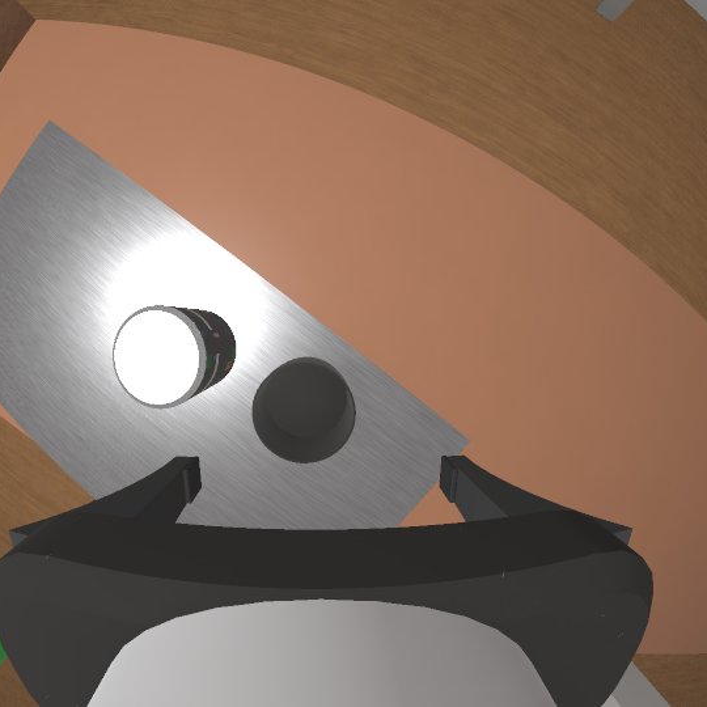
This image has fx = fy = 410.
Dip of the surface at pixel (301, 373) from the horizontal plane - 0°
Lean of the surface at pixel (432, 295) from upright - 90°
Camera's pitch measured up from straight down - 6°
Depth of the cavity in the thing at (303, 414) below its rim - 63 millimetres
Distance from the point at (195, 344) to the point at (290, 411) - 134 millimetres
